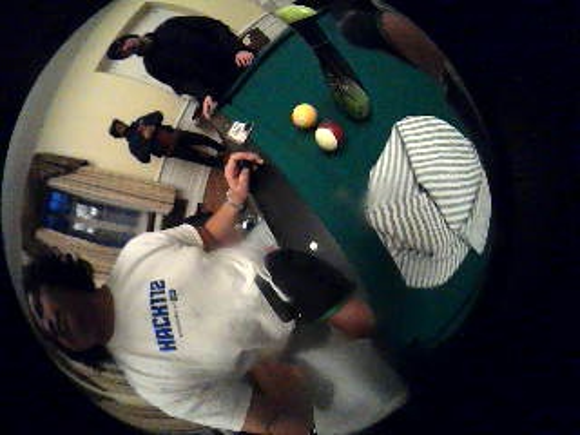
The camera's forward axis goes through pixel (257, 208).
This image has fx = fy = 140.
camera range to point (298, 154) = 11.0 inches
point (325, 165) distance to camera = 10.0 inches
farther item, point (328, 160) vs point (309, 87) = point (309, 87)
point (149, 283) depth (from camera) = 7.9 inches
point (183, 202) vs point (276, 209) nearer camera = point (276, 209)
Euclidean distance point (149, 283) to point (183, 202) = 105.0 inches
